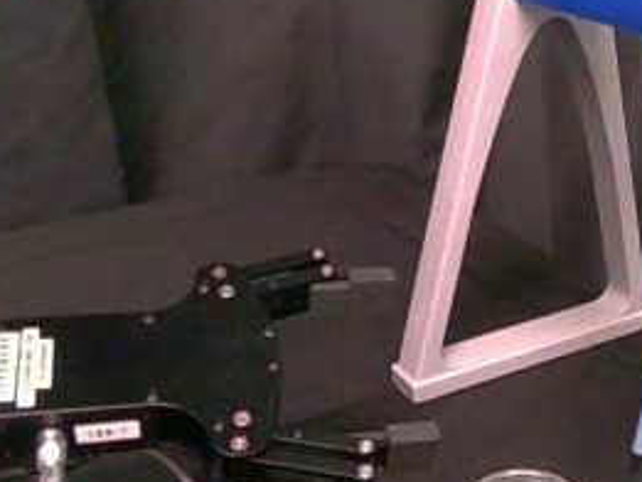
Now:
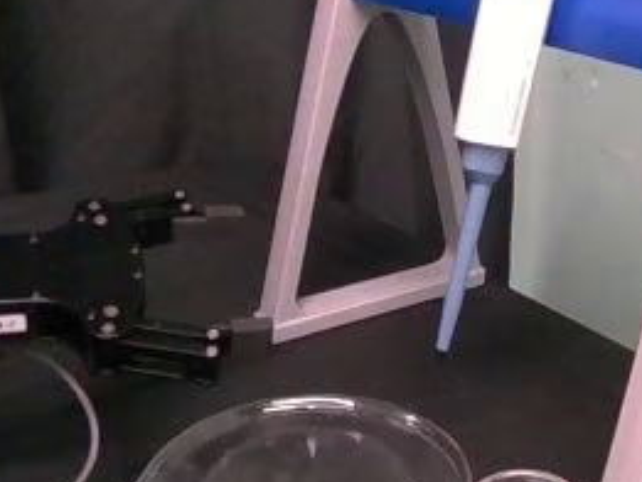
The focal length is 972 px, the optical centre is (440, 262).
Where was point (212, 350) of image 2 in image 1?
[365, 469]
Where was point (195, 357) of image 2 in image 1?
[345, 479]
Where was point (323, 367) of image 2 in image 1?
[477, 446]
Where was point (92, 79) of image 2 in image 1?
[206, 79]
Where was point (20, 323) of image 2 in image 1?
[133, 429]
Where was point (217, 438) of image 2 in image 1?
out of view
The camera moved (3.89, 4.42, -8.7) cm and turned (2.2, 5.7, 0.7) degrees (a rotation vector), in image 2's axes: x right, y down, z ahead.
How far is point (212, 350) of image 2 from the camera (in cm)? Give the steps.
Match in image 1: (365, 469)
Lens distortion: small
Without the rotation = (365, 469) rotated by (-2.2, -5.7, -0.7) degrees = (268, 513)
Shift in y = 513 - 350 = 163 px
Pixels from centre = 513 - 262 = 251 px
Depth = (focal length · move down - pixels from centre · move ahead) / shift = (972 · 4.42 - 251 · (-8.7)) / 163 = (4296.24 - (-2183.7)) / 163 = 6479.94 / 163 = 39.8 cm
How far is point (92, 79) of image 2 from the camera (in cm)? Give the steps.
Match in image 1: (206, 79)
Lens distortion: small
Without the rotation = (206, 79) rotated by (-2.2, -5.7, -0.7) degrees = (101, 116)
Shift in y = 116 - 79 = 37 px
Pixels from centre = 116 - 262 = -146 px
Depth = (focal length · move down - pixels from centre · move ahead) / shift = (972 · 4.42 - (-146) · (-8.7)) / 37 = (4296.24 - 1270.2) / 37 = 3026.04 / 37 = 81.8 cm
